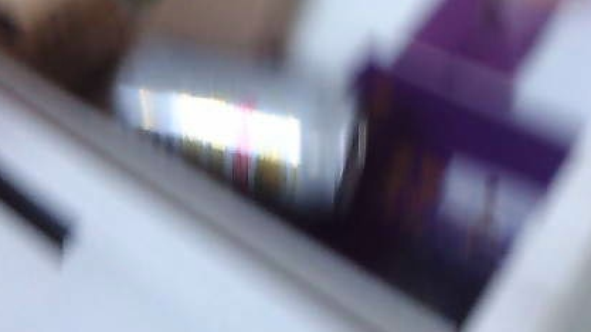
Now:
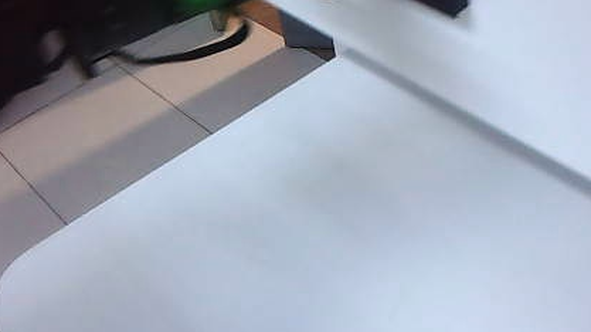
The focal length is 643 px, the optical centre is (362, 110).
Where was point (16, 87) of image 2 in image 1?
moved
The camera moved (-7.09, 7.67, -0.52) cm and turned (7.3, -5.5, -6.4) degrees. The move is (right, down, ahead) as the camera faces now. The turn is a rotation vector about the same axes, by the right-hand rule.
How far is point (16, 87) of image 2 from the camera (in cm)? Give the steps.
Same point in image 1: it moved, so can't triangulate
Depth ~ 30.9 cm
